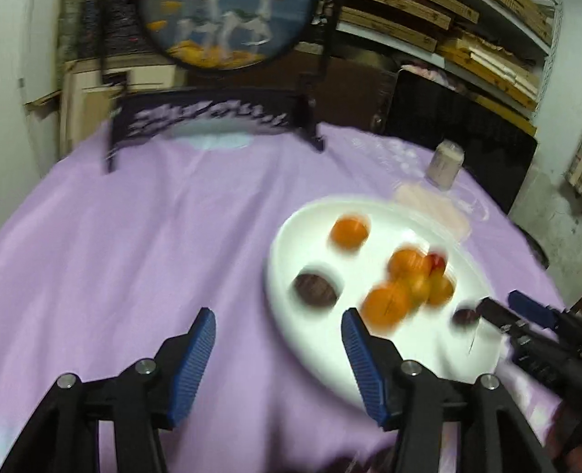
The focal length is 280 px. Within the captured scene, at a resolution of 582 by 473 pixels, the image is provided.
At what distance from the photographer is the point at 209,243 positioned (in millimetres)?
278

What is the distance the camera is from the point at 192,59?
0.357 meters

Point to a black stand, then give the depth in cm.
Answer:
[225, 5], 31.3 cm

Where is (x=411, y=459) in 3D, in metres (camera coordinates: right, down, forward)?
(0.027, 0.048, 0.042)

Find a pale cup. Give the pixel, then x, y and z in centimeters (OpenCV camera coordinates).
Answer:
(444, 164), at (31.5, -14.7, 50.0)

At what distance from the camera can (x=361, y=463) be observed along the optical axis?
0.146 meters

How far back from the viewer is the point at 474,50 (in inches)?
35.26

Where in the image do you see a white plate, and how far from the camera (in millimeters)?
(300, 345), 180 millimeters

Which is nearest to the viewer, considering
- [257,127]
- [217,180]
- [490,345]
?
[490,345]

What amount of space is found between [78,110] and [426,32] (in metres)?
1.640

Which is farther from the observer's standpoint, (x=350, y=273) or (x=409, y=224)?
(x=409, y=224)

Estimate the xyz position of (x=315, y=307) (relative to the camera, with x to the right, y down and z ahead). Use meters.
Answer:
(0.021, 0.059, 0.227)

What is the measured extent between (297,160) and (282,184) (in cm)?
10.3

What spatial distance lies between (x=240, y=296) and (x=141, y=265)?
99mm

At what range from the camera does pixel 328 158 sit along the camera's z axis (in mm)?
503

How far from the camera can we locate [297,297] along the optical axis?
0.229 metres

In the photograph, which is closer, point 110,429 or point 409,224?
point 110,429

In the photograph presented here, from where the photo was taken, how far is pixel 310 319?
8.83 inches

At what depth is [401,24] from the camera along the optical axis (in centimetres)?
91.1

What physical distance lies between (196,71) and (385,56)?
3.463ft
